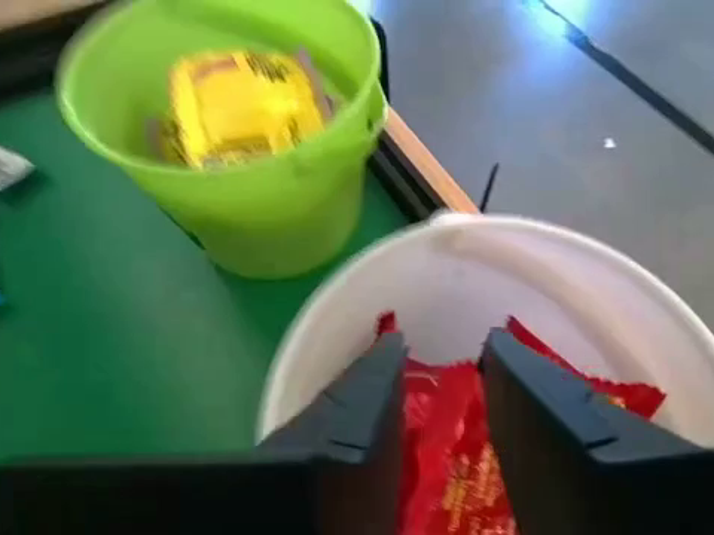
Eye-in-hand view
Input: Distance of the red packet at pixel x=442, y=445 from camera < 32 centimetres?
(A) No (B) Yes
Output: (B) Yes
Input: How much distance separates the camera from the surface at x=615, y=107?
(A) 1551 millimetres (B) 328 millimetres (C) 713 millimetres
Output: (A) 1551 millimetres
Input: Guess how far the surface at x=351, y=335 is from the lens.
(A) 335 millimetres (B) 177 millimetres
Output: (B) 177 millimetres
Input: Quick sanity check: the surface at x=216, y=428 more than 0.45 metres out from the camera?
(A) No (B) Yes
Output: (A) No
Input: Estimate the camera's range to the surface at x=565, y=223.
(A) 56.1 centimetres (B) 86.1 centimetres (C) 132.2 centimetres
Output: (C) 132.2 centimetres
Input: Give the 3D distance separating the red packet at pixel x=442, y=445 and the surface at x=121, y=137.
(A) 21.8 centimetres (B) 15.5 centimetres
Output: (A) 21.8 centimetres
